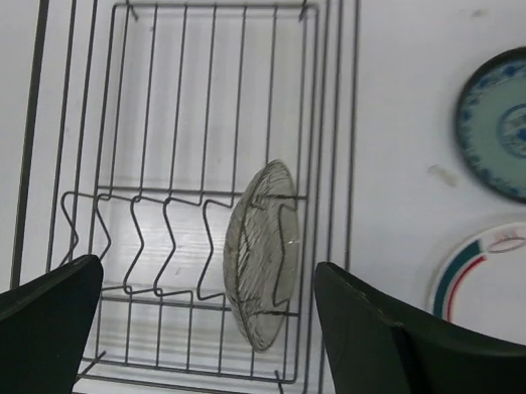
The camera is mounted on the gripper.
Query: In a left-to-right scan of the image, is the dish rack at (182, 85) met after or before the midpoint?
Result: Before
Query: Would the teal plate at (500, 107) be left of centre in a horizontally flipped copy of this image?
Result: Yes
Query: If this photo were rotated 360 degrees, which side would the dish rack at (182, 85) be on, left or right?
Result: Left
